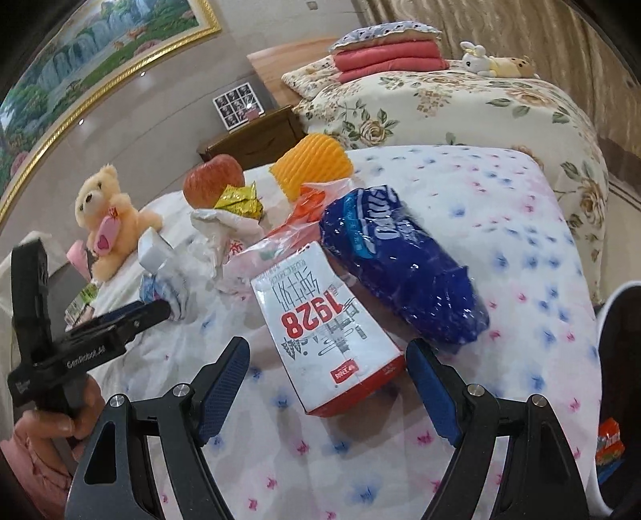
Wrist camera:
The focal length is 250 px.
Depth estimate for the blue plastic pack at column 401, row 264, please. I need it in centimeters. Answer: 11
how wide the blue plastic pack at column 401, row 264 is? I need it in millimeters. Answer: 40
